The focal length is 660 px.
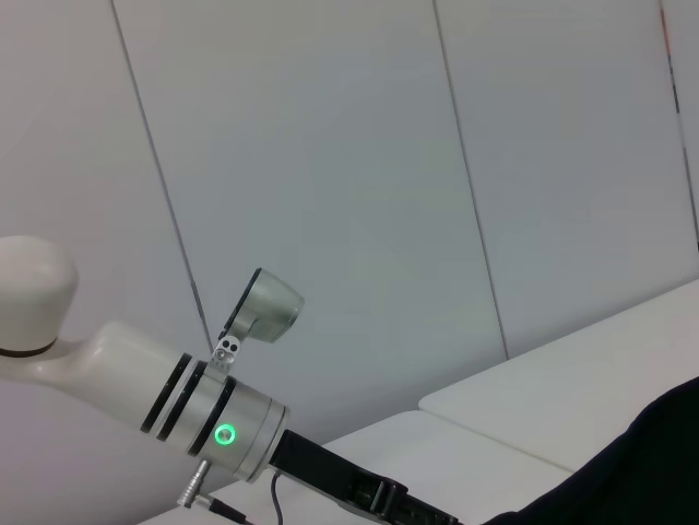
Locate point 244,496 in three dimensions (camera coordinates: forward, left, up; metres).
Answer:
(0.702, 0.118, -0.244)

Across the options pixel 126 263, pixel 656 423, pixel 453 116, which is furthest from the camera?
pixel 453 116

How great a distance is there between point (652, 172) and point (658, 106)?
98 millimetres

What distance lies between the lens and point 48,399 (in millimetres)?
726

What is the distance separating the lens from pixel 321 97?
81.4 cm

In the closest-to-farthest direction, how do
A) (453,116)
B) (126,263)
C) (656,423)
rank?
(656,423)
(126,263)
(453,116)

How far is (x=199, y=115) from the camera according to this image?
764 mm

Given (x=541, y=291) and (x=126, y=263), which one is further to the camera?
(x=541, y=291)

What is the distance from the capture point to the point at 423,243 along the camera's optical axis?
0.880 m

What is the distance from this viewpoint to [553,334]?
97.1 cm

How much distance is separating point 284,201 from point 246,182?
0.052 m

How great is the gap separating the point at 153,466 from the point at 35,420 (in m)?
0.138

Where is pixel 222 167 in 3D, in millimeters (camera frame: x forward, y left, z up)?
(777, 157, 113)

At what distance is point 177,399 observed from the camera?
44.9 cm

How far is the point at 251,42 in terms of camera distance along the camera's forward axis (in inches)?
30.67

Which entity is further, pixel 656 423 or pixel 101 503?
pixel 101 503

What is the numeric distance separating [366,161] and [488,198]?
188 millimetres

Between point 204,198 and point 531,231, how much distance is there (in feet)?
1.506

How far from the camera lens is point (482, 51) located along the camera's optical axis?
89.1 cm

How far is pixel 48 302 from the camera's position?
0.427m

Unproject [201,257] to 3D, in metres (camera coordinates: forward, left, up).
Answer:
(0.776, 0.181, 0.008)

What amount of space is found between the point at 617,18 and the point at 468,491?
72.9 cm
